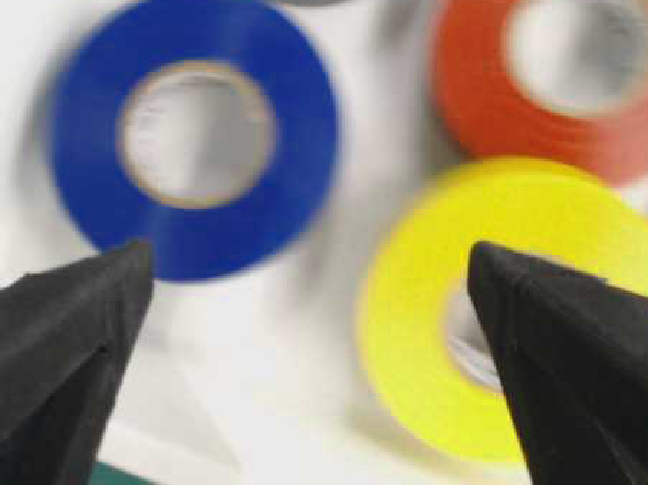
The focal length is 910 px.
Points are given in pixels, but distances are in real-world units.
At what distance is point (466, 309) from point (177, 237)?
0.250 ft

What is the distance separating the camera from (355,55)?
235mm

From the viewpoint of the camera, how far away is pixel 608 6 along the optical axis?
0.23 meters

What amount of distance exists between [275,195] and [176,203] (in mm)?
24

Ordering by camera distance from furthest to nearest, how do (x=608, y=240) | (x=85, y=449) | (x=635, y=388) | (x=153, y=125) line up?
(x=153, y=125), (x=608, y=240), (x=85, y=449), (x=635, y=388)

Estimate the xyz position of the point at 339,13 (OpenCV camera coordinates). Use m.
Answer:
(0.004, -0.059, 0.235)

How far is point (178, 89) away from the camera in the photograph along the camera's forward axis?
23.4 cm

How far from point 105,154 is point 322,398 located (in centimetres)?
8.3

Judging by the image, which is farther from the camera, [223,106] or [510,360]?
[223,106]

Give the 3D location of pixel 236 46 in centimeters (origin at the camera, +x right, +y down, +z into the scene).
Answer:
(-2.1, -4.8, 22.2)

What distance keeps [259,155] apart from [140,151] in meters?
0.03

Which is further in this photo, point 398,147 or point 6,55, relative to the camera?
point 398,147

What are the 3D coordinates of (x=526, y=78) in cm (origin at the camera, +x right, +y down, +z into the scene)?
(4.9, -4.0, 22.2)

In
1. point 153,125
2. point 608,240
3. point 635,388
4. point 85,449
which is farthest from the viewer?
point 153,125

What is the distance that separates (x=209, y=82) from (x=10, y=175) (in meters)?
0.06

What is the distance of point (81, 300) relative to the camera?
0.13m

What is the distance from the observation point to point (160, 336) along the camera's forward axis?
23.7 centimetres

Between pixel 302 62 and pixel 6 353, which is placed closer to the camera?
pixel 6 353

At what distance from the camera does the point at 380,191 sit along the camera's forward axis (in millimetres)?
237

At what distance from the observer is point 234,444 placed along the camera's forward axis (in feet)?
0.75

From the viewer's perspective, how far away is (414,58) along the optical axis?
23.5cm

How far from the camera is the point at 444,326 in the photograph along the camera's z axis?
215mm

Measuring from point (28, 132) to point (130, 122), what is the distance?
0.092 ft
